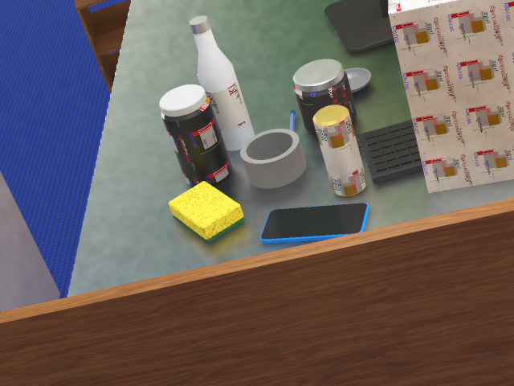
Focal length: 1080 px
### What is the distance between the camera and point (28, 75)? Measure in meters.
4.59

### Of the jar at (195, 135) and point (248, 75), which sits deeper in the scene?
point (248, 75)

### In the actual world, the bottle at (221, 87) is how far from point (160, 150)? Measure in meters.
0.20

### whats closer to the camera point (500, 117) or point (160, 150)
point (500, 117)

### Give me the range from the camera to the sponge at (206, 211). Measure in meters.
1.62

### In this image, is the bottle at (221, 87) over 2 m away from the camera?
No.

